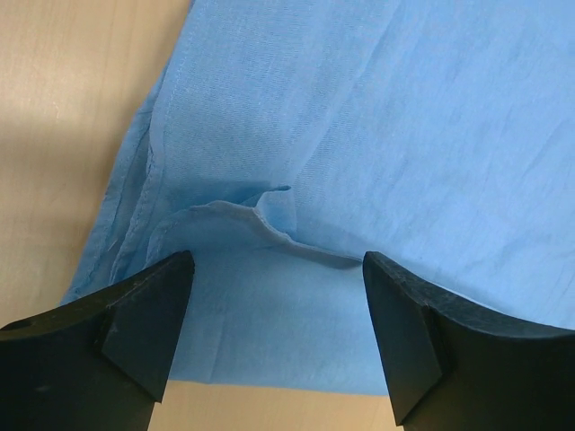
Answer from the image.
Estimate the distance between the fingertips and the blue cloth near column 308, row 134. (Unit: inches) I'd put it at 2.3 inches.
